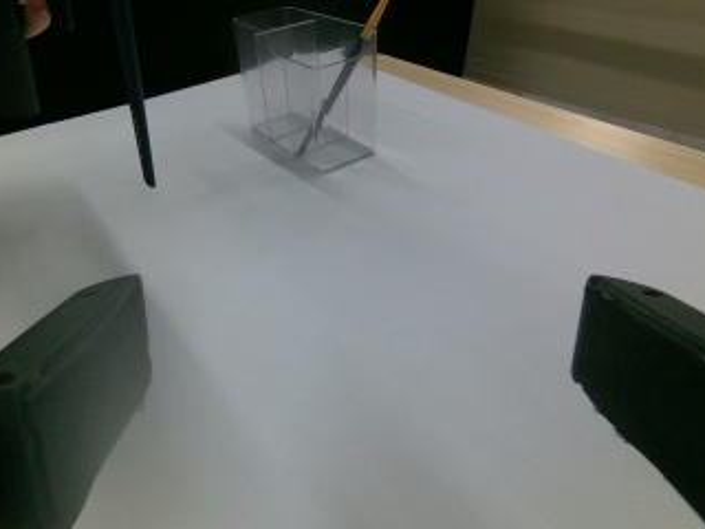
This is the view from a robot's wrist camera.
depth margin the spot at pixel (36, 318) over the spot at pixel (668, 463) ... 0.199m
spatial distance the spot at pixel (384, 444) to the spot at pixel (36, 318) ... 0.217m
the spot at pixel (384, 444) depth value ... 0.205m
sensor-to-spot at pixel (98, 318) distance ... 0.066m
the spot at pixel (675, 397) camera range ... 0.070m
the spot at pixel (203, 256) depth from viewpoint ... 0.311m
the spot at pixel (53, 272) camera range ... 0.305m
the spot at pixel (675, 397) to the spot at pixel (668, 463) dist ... 0.011m
